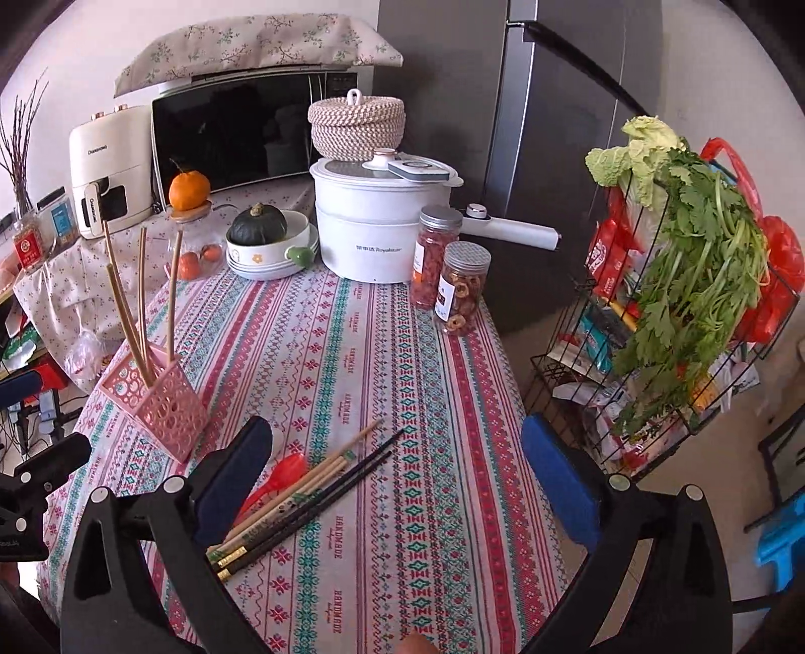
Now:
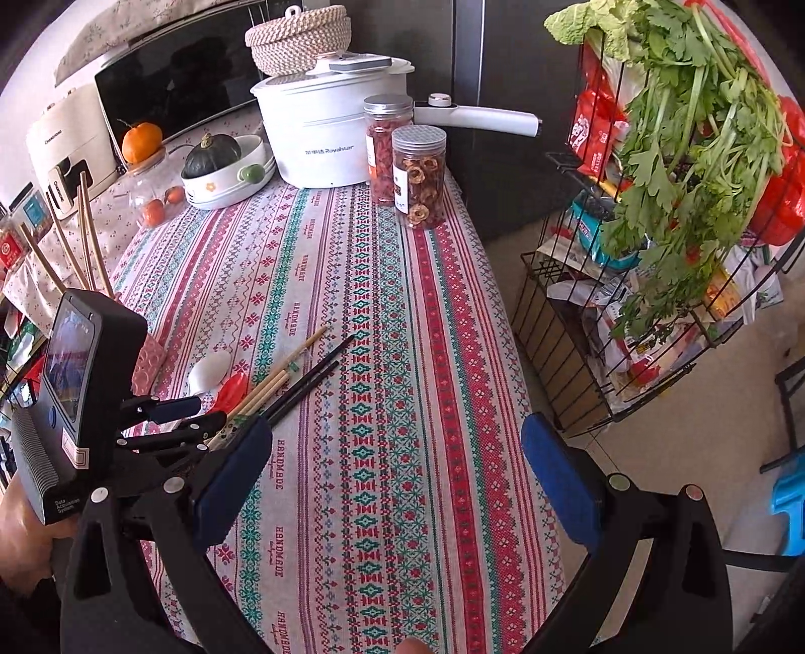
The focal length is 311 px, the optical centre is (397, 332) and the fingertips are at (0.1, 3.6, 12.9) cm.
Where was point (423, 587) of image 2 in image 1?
[467, 634]
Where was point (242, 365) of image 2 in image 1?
[297, 445]
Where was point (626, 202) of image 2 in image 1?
[637, 340]
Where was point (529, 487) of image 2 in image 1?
[547, 549]
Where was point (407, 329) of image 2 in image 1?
[449, 427]
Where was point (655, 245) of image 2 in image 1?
[654, 366]
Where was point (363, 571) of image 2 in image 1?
[417, 624]
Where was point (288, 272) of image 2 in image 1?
[336, 362]
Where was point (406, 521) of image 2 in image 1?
[453, 582]
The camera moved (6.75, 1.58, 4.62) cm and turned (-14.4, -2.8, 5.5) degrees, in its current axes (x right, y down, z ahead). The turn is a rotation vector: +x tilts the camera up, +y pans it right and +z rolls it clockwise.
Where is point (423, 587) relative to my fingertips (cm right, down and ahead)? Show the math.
In image 1: (467, 634)
Lens distortion: too large to triangulate
Depth ~ 15.6 cm
Right of the camera ~ 1.8 cm
Down from the camera ~ 17.2 cm
Offset = (right, down, depth) - fingertips = (1.8, 17.2, 15.6) - (0.1, 3.6, 12.9) = (1.7, 13.6, 2.7) cm
Between the fingers? no
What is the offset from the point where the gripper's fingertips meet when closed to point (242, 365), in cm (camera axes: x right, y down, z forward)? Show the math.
In image 1: (297, 445)
Lens distortion: too large to triangulate
Depth ~ 26.7 cm
Right of the camera ~ -14.6 cm
Down from the camera ~ 3.2 cm
Offset = (right, down, depth) - fingertips = (-14.6, 3.2, 26.7) - (0.1, 3.6, 12.9) = (-14.7, -0.4, 13.8) cm
Between the fingers? no
